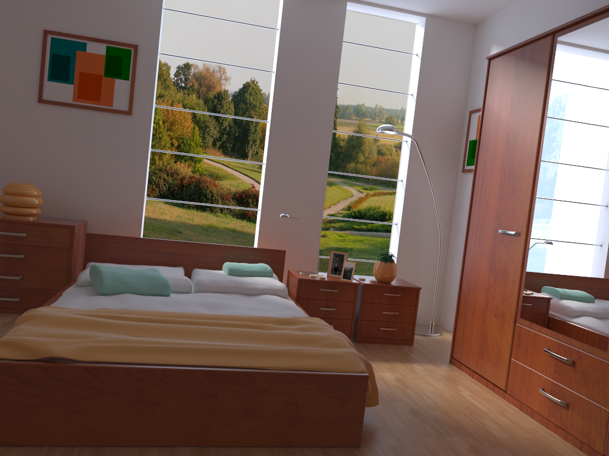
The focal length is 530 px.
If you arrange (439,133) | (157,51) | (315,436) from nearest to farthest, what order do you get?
1. (315,436)
2. (157,51)
3. (439,133)

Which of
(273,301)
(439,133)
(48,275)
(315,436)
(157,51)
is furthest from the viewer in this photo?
(439,133)

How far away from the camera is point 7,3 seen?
3688 millimetres

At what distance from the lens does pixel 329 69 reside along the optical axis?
13.8 feet

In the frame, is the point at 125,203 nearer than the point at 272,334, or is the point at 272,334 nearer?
the point at 272,334

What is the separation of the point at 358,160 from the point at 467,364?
11.4 ft

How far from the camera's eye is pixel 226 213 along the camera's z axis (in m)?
6.20

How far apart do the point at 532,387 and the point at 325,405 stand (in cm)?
123

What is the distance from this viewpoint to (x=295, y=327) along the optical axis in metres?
2.53

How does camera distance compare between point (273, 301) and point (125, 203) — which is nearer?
point (273, 301)

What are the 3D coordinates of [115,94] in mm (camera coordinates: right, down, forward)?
(-1390, -983, 3881)

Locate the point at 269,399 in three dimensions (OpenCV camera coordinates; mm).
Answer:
(-133, 657, 2012)

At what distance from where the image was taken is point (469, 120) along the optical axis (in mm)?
4391

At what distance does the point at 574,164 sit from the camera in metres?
2.51

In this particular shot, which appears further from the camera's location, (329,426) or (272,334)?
(272,334)

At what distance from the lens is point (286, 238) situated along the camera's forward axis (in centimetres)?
425

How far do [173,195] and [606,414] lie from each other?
4862 millimetres

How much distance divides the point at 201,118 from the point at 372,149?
202 centimetres

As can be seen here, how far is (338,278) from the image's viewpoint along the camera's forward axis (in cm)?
375

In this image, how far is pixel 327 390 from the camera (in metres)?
2.06

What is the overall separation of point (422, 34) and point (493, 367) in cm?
278

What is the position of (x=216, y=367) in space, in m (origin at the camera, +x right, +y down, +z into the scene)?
(-0.34, 0.53, 2.01)

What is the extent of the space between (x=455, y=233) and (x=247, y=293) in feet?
6.61
